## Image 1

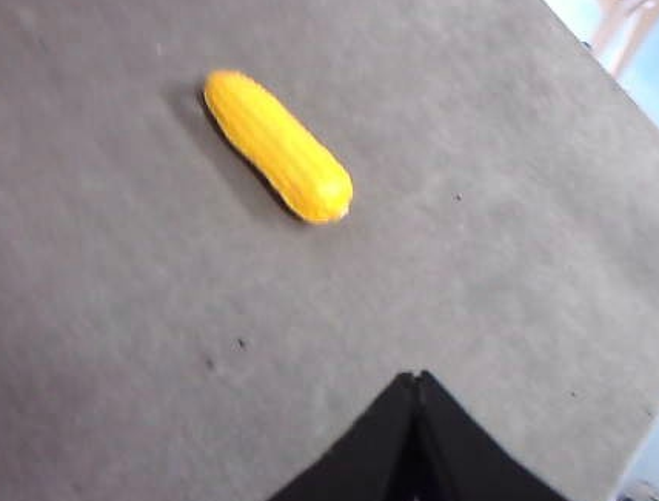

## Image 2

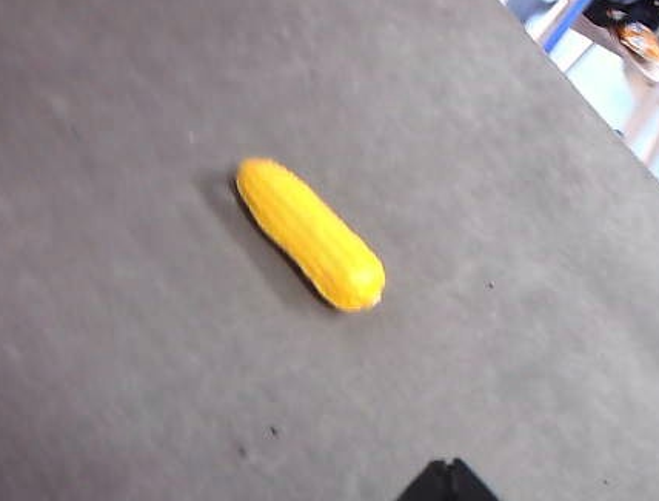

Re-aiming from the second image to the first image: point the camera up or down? Down.
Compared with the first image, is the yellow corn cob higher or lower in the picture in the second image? Lower.
